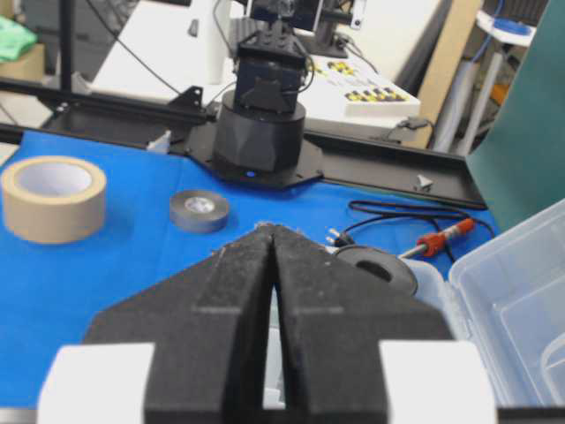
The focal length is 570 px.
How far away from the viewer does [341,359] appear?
3.11 inches

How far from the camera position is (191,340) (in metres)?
0.081

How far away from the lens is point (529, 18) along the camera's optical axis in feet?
8.267

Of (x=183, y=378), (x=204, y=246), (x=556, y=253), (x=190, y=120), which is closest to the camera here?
(x=183, y=378)

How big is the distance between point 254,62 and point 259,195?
168 millimetres

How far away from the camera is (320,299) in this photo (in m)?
0.096

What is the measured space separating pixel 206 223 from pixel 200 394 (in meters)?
0.576

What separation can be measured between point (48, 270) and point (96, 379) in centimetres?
53.5

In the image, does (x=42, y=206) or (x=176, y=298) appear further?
(x=42, y=206)

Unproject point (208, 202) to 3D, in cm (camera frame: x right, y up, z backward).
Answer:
(-8.3, 2.1, -68.3)

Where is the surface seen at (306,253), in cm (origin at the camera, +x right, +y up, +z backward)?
(0.6, -0.7, -12.3)

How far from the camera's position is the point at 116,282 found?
1.850ft

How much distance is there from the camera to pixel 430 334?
3.24 inches

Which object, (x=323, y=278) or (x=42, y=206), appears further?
(x=42, y=206)

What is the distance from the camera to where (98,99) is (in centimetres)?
96.0

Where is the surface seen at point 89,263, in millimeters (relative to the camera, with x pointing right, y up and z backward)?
(-193, -44, -586)

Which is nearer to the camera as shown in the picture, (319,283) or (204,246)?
(319,283)

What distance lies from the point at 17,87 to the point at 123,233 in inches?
19.05

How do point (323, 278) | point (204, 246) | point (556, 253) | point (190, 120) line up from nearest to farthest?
point (323, 278)
point (556, 253)
point (204, 246)
point (190, 120)

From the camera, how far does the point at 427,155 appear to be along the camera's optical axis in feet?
2.895

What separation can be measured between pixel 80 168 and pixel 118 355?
597 millimetres

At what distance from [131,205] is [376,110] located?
60.5 cm

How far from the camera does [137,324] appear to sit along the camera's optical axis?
84 millimetres
